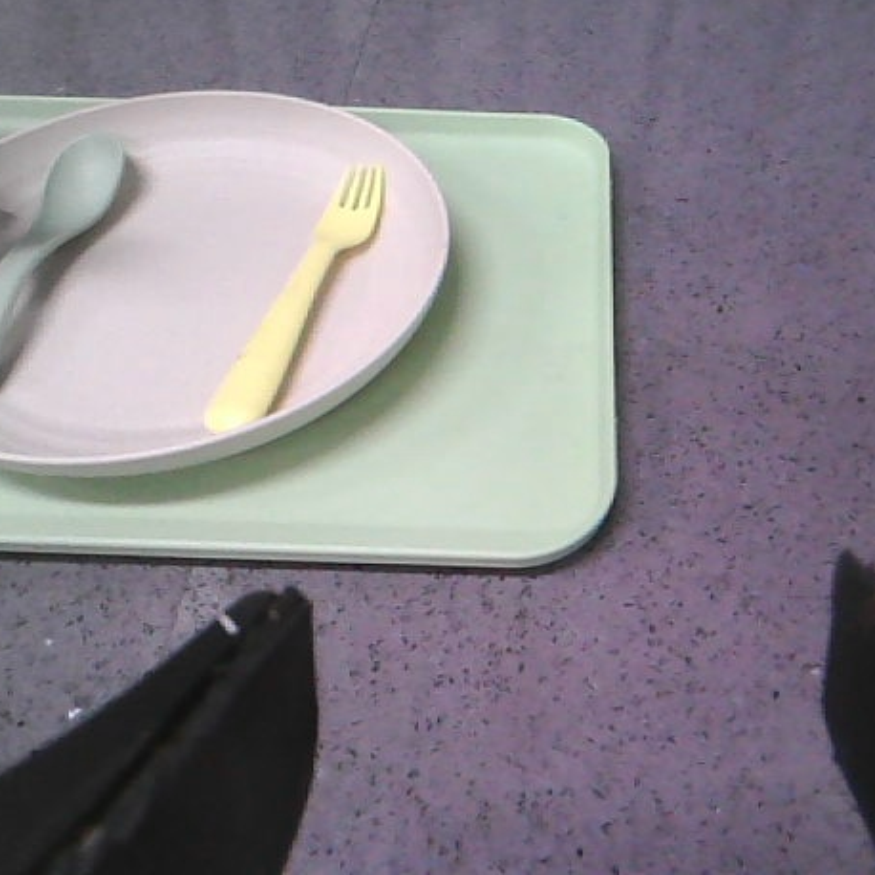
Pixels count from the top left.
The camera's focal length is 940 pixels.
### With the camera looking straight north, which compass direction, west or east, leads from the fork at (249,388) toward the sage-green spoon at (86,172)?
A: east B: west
B

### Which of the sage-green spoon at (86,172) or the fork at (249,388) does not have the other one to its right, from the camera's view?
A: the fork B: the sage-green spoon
A

